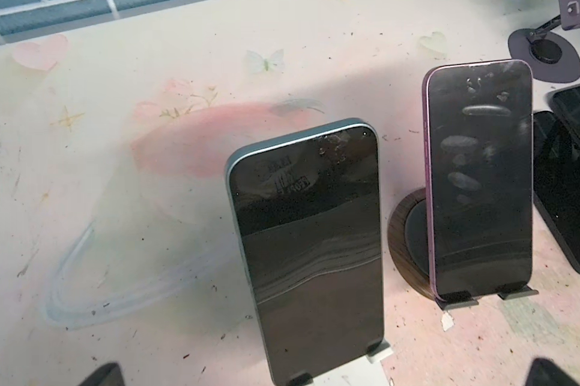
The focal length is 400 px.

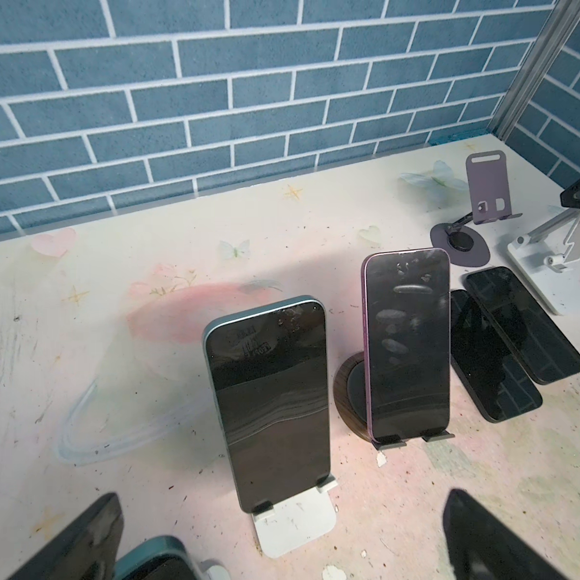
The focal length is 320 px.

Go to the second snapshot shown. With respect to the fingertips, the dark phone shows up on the right side of the frame.
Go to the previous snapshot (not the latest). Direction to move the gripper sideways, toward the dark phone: right.
